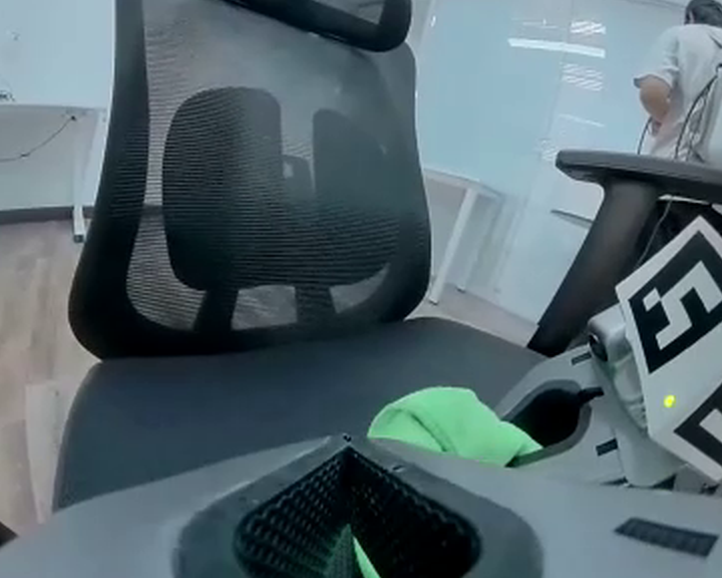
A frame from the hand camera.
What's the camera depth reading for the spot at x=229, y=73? 30.2 cm
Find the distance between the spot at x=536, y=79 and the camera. 196.4 cm
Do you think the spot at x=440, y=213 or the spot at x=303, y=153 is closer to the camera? the spot at x=303, y=153
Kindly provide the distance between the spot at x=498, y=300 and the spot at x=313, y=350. 231.7 cm
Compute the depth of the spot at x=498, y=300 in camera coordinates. 233.9 cm
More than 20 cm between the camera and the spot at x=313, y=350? yep
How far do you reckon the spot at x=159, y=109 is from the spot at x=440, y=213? 248.2 cm
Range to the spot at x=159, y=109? 25.2 cm
